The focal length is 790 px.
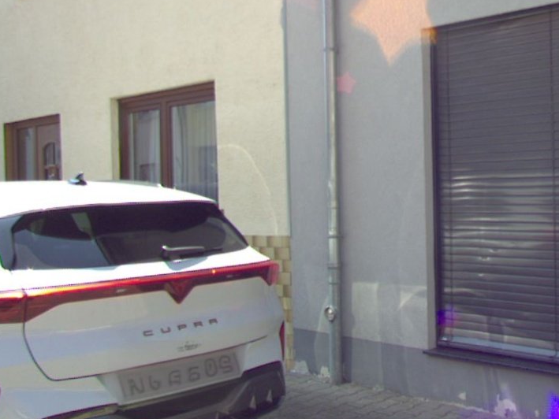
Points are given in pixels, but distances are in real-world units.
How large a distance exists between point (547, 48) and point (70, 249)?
301cm

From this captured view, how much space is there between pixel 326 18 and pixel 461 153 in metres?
1.50

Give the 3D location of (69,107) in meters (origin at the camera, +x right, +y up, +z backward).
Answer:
(-2.40, 1.16, -9.59)

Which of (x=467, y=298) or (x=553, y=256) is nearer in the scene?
(x=553, y=256)

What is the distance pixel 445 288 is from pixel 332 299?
0.92 metres

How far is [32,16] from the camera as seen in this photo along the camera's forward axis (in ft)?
33.9

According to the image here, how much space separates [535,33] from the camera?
4.79 meters

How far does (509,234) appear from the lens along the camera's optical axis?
16.2ft

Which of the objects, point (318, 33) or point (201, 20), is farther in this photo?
point (201, 20)

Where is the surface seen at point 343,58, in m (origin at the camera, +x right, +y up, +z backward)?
(0.50, 1.13, -6.02)

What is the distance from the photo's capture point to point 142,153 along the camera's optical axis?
370 inches

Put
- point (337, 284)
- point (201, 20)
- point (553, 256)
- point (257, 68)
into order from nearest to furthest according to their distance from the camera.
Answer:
point (553, 256)
point (337, 284)
point (257, 68)
point (201, 20)

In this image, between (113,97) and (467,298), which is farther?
(113,97)

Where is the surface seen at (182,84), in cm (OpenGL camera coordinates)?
(-90, 117, -771)

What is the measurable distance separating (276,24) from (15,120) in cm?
544

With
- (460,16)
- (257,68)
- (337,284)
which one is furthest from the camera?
(257,68)

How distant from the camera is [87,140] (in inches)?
363

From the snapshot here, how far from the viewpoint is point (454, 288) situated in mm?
5379

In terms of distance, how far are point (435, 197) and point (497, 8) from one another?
1326 mm

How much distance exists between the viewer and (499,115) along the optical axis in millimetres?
4969

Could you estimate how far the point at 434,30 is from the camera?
17.8 feet

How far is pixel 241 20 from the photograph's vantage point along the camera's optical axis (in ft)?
22.9

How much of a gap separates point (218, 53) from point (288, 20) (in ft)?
3.22
